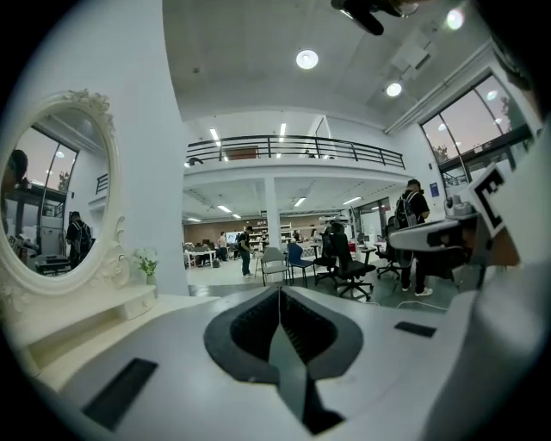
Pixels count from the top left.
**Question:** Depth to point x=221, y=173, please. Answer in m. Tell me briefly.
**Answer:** About 2.78 meters.

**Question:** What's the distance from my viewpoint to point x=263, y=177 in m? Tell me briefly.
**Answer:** Somewhere near 2.87 meters.

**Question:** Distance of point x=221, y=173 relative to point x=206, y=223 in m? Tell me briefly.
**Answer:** Roughly 3.53 meters.

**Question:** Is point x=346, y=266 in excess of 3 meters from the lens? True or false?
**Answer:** False.

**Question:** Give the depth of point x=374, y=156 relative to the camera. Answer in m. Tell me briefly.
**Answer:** Somewhere near 3.45 meters.

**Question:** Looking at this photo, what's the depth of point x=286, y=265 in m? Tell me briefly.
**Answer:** It's about 2.40 meters away.

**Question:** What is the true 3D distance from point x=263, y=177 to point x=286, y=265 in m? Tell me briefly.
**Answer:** Close to 1.98 meters.

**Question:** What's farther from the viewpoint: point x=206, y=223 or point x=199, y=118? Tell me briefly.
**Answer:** Point x=206, y=223, it's more distant.

